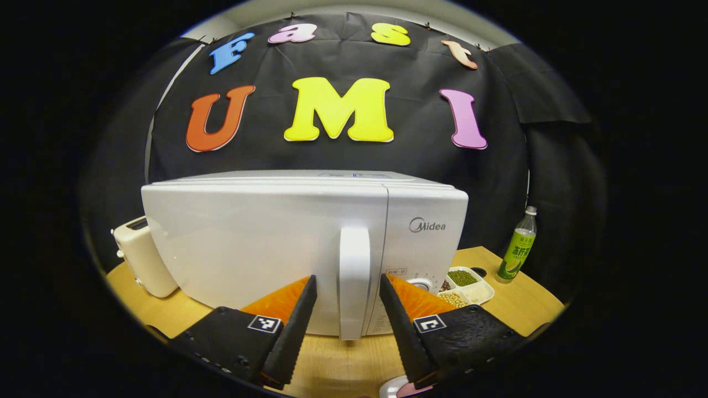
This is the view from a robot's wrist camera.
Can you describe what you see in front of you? My two gripper fingers are on either side of the handle of a white Midea microwave on a wooden table, with a bottle and a divided tray to the right, a cream-colored appliance to the left, and colorful letters reading "Fast UMI" on a black backdrop.
In this picture, how far from the camera is the surface at column 357, row 93? (in metres) No need to be exact. 0.47 m
From where the camera sits, does the surface at column 445, row 215 lie nearer than the surface at column 241, row 89? (Y/N) Y
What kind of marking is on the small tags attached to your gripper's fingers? They have black-and-white square marker patterns on them.
i need the depth for the white microwave at pixel column 249, row 237
(in metres) No need to be exact. 0.12 m
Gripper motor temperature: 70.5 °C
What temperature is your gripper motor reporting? 70.5 °C
Give the depth of the surface at column 230, row 101 relative to the camera. (in metres) No need to be exact. 0.42 m
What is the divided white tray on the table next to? It is next to the right side of the microwave.
